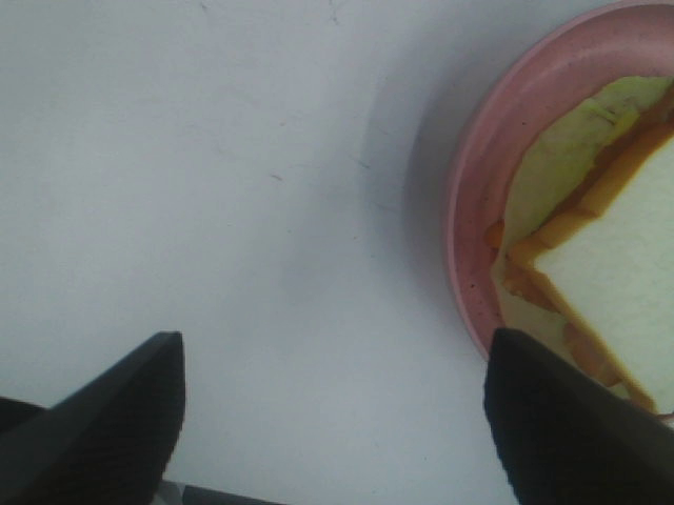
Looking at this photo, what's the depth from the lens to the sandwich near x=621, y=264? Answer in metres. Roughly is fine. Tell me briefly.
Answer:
Depth: 0.24 meters.
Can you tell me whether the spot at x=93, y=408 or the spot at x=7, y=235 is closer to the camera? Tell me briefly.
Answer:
The spot at x=93, y=408 sits closer.
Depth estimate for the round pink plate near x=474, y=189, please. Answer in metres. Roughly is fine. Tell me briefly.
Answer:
It's 0.27 meters away.
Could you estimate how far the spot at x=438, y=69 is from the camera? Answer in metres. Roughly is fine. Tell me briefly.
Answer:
Its depth is about 0.27 meters.
